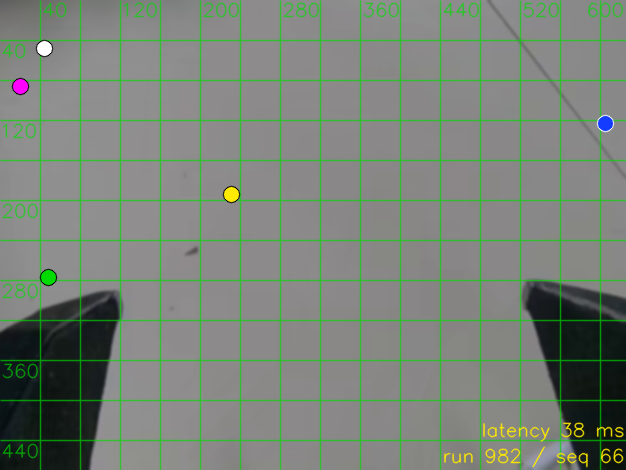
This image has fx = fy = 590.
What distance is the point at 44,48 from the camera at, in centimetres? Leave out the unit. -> 32.7
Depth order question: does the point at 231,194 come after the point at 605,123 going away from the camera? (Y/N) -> N.
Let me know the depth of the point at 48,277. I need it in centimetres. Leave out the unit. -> 23.9
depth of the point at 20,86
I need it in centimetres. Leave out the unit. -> 30.6
